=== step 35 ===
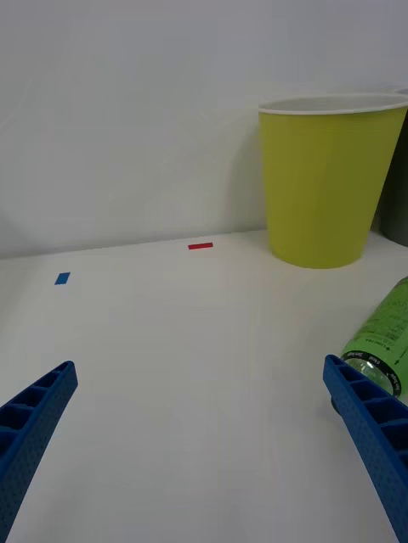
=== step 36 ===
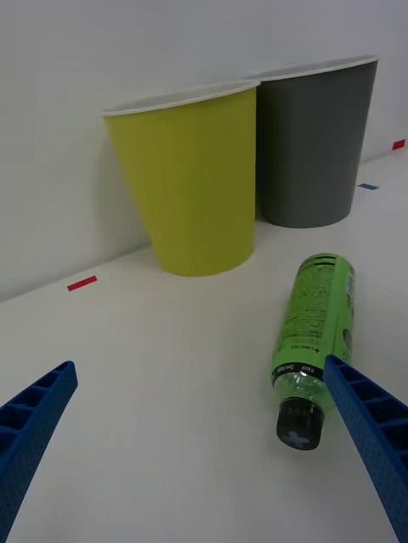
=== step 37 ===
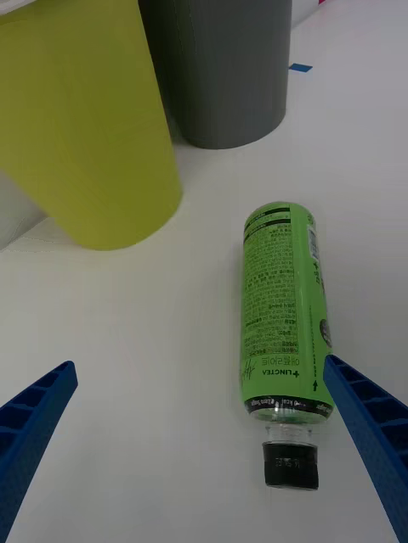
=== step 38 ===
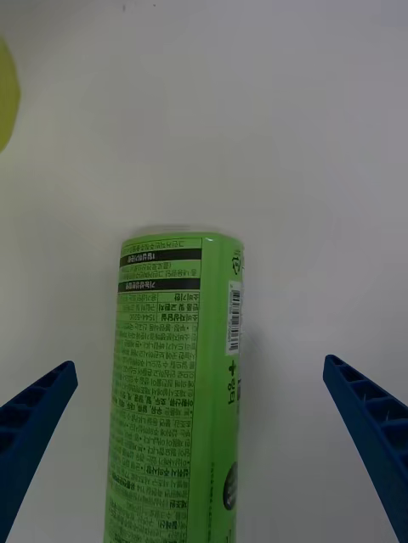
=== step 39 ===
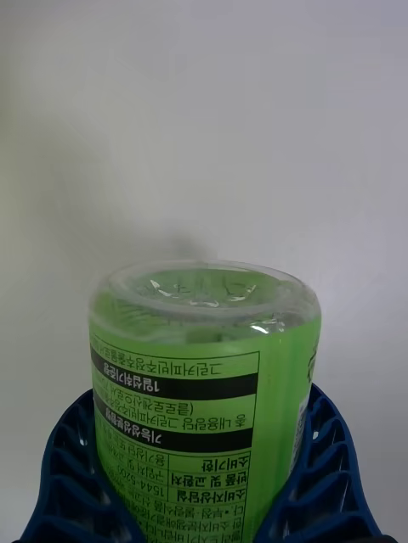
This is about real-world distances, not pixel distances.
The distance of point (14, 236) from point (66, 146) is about 5.7 cm.
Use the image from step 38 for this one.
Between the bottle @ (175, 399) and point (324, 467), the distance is 10.5 cm.
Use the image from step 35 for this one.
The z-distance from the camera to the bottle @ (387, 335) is 30.5 cm.
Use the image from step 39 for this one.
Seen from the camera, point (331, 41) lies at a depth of 17.3 cm.
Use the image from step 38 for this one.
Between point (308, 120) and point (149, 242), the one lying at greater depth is point (308, 120).
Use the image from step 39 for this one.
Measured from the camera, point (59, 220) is 18.1 cm away.
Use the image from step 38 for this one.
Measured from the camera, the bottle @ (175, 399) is 13.9 cm away.
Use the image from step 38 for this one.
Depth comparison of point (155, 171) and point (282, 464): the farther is point (155, 171).
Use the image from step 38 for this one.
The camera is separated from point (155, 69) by 22.2 cm.
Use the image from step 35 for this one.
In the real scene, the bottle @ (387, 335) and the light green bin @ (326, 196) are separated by 21.9 cm, point to point.
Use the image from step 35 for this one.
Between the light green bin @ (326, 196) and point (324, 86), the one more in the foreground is the light green bin @ (326, 196).
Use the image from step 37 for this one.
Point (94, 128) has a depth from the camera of 26.8 cm.
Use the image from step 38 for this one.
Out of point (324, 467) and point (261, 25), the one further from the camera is point (261, 25).
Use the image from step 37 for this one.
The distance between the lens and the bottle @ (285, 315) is 22.0 cm.
